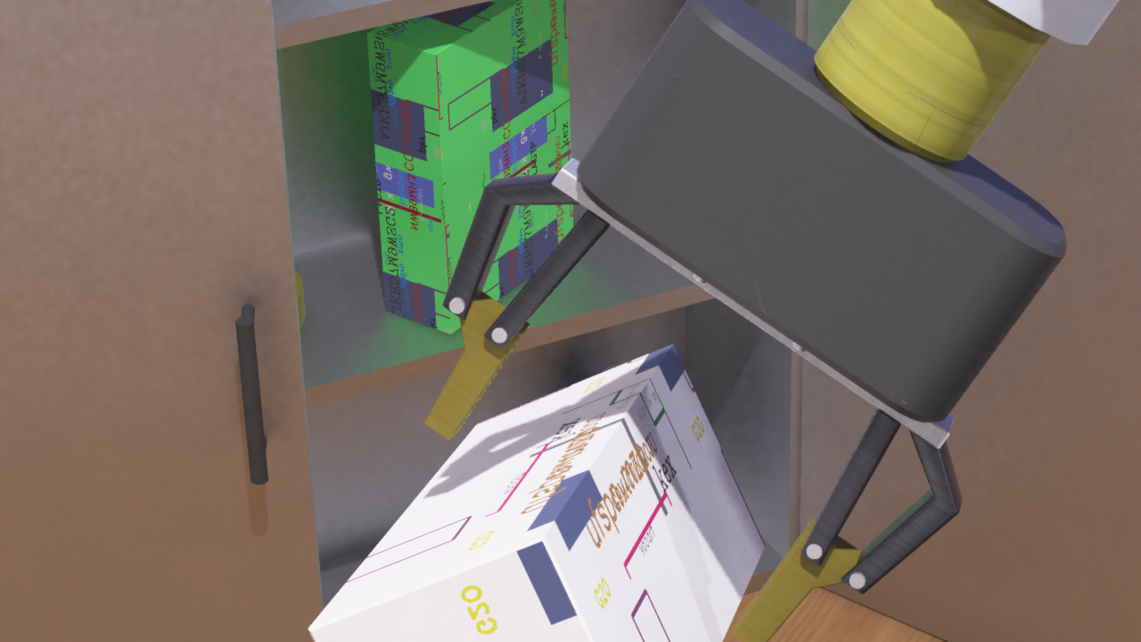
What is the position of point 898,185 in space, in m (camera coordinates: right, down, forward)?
(0.090, -0.037, 0.855)

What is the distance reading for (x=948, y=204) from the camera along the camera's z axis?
854mm

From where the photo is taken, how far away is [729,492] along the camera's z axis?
1.003m

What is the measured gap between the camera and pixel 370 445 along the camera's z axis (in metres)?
2.421

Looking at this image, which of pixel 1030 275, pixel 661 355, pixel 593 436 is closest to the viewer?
pixel 1030 275

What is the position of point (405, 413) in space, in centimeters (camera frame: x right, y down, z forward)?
(-12.8, 7.2, 242.1)

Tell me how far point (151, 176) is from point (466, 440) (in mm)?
878

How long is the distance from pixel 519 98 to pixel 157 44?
43.5 cm

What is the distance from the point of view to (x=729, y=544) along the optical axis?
0.980m

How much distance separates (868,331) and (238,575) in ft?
3.891

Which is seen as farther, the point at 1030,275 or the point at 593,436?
the point at 593,436

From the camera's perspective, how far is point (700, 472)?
3.216 feet

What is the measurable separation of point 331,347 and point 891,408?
1.335 meters

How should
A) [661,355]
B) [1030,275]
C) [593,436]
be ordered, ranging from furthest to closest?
[661,355] → [593,436] → [1030,275]

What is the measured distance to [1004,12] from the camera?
0.839 m

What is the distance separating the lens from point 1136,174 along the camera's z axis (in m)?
2.062

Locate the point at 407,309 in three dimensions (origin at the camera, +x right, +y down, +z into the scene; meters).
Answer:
(-0.116, -0.008, 2.221)

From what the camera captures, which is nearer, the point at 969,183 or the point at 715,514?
the point at 969,183

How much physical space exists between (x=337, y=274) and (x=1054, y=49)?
21.92 inches

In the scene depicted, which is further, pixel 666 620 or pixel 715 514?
pixel 715 514

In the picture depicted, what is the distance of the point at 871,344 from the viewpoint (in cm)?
86.8

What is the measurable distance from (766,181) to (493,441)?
163mm

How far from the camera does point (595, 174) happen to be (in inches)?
34.49
